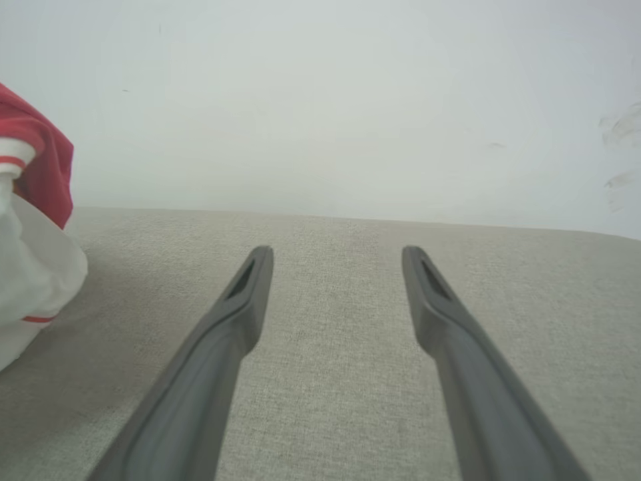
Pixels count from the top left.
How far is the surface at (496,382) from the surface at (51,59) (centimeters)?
Straight line: 83.3 cm.
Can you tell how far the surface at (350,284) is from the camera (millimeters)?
Approximately 305 mm.
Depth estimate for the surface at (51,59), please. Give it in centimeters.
The camera is 59.3 cm from the surface at (51,59).
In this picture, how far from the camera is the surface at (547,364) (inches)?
8.7 in, roughly.
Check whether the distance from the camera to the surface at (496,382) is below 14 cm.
Yes
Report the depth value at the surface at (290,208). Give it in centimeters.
The depth is 63.5 cm.
